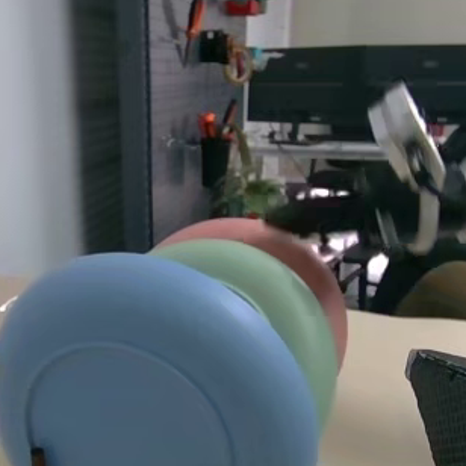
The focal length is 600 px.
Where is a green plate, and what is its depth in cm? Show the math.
Location: (245, 270)
Opposite edges: (198, 239), (336, 378)
Size in the image = √((336 - 198)² + (378 - 239)²) = 196 px
True size ≈ 11.4 cm
Distance from the camera = focal length · true size / size in the image = 600 · 11.4 / 196 = 34.9 cm
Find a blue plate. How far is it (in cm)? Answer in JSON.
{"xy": [158, 391], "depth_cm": 27.6}
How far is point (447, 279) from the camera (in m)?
0.884
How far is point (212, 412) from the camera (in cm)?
26.8
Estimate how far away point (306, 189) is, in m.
0.453
